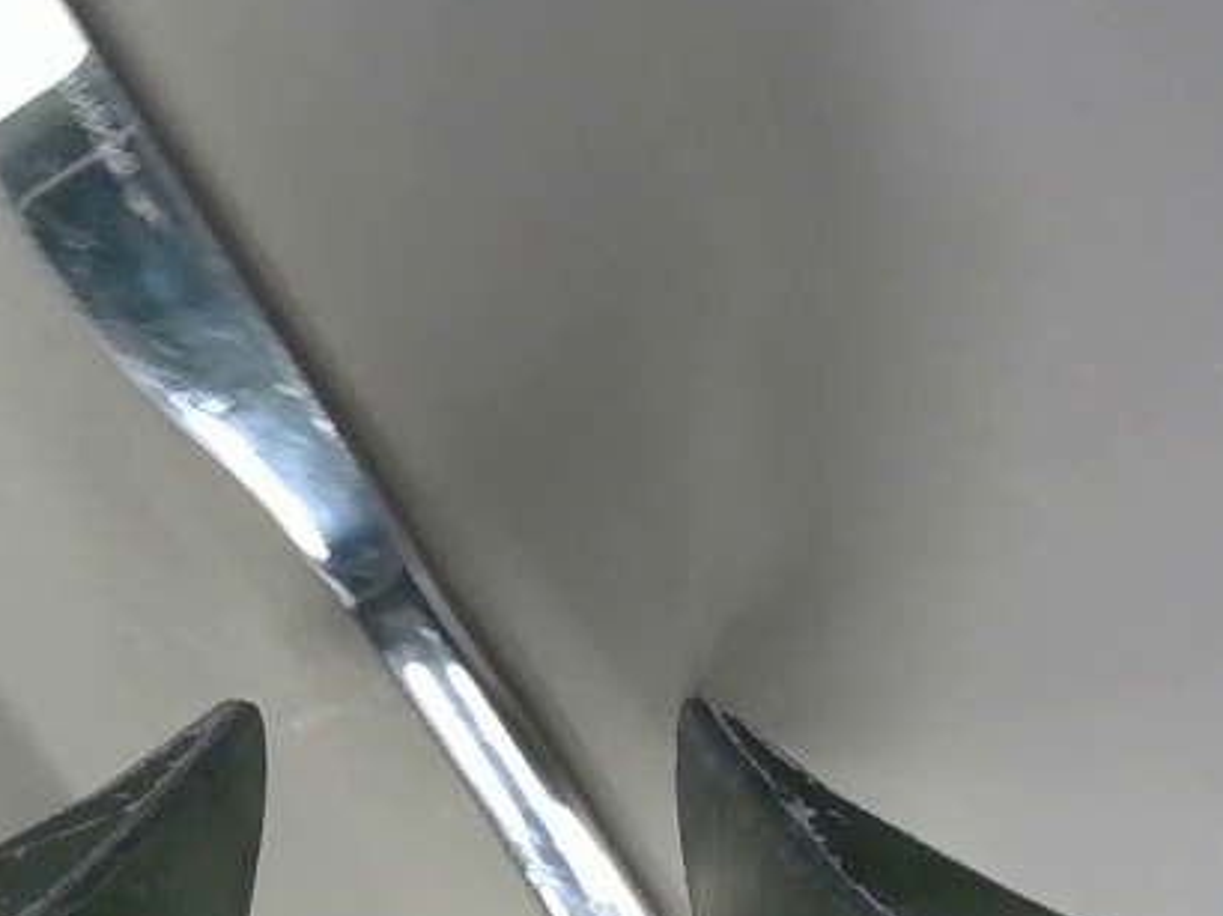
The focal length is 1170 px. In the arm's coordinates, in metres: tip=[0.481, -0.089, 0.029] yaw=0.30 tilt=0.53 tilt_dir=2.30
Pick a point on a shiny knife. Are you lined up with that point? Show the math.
Shiny knife: pixel (43, 120)
Going straight down, the gripper lands at: (485, 691)
Offset right in the picture ≈ -0.053 m
Offset up in the picture ≈ 0.071 m
Picture right, in the arm's axes = (cos(yaw), sin(yaw)) = (cos(0.30), sin(0.30)) = (0.955, 0.296)
Picture up, in the arm's axes = (-sin(yaw), cos(yaw)) = (-0.296, 0.955)
Move = offset right × picture right + offset up × picture up = -0.053 × (0.955, 0.296) + 0.071 × (-0.296, 0.955) = (-0.072, 0.052) m
Goal = tip + move = (0.481, -0.089) + (-0.072, 0.052) = (0.409, -0.037) m
Distance to move = √((-0.072)² + 0.052²) = 0.089 m
Lined up (within 0.02 m)? 0.089 ≥ 0.02, so no
